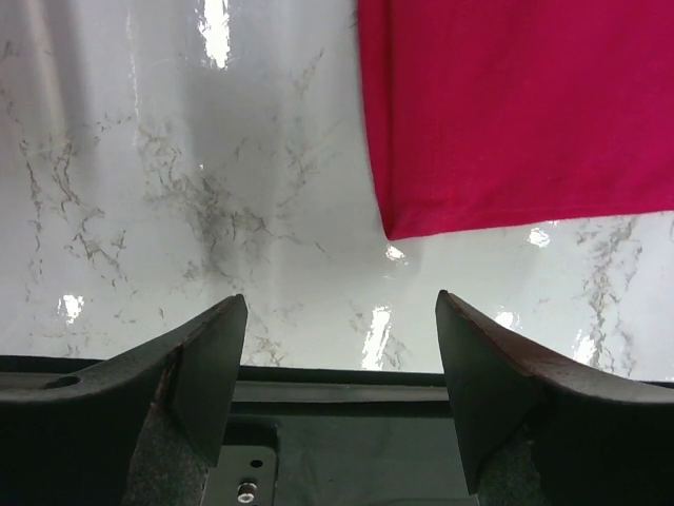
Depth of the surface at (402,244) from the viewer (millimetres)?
roughly 160mm
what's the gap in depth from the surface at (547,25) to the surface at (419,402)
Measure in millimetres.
roughly 85mm
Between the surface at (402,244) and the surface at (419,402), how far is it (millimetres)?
roughly 93mm
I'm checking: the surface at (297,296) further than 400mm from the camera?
no
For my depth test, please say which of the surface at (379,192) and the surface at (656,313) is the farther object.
the surface at (656,313)
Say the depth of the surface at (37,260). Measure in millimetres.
roughly 150mm
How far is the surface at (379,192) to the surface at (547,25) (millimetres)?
roughly 72mm
